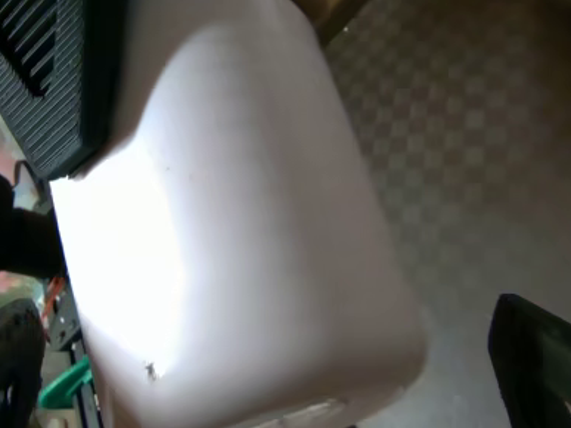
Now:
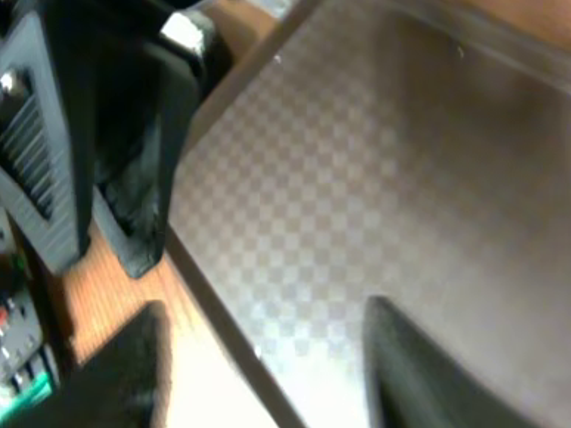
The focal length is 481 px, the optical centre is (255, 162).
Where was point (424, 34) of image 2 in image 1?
out of view
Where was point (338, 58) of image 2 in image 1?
[419, 26]
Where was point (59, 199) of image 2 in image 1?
moved
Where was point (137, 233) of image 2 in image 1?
moved
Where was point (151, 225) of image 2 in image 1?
moved
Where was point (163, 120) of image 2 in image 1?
moved
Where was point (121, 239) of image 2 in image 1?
moved
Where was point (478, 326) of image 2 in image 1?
out of view
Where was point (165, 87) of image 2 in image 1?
moved
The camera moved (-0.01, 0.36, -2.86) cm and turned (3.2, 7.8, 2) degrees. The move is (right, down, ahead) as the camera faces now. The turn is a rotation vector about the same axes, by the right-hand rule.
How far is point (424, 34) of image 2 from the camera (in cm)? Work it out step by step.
Same point in image 1: out of view, so can't triangulate
Depth by eye ≈ 37.1 cm
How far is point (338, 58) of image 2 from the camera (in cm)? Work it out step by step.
Same point in image 1: (419, 26)
Lens distortion: small
With the camera's turn undone = (419, 26) rotated by (-3.2, -7.8, -2) degrees = (343, 55)
Disparity in x = 343 − 338 = 5 px, too small to triangulate
Depth by eye ≈ 40.5 cm
